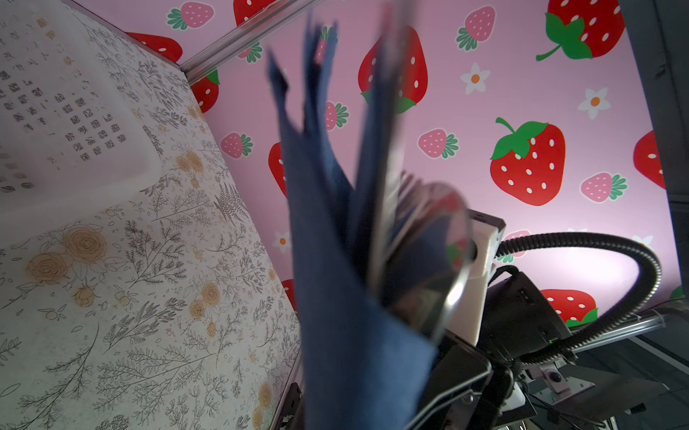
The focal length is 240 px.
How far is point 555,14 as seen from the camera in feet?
1.864

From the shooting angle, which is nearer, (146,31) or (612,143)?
(146,31)

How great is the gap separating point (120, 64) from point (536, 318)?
26.16 inches

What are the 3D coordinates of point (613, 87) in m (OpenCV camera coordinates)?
(0.591, -0.261, 0.574)

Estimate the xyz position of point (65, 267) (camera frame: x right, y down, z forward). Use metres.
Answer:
(-0.286, 0.050, 0.238)

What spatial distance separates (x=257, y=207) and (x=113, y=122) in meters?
0.449

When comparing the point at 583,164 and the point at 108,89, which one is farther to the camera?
the point at 583,164

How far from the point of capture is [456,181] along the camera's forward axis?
0.634 m

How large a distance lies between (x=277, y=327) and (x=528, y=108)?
756mm

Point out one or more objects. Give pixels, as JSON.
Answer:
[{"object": "roll", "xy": [337, 318]}]

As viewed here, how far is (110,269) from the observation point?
277mm

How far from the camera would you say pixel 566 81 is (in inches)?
22.85

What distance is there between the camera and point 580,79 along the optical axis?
0.578 m

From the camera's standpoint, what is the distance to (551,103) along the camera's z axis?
1.932ft

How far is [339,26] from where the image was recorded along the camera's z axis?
617mm

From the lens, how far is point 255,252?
58.8cm

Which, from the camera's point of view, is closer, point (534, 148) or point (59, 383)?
point (59, 383)

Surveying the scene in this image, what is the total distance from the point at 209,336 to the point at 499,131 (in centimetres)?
72.7
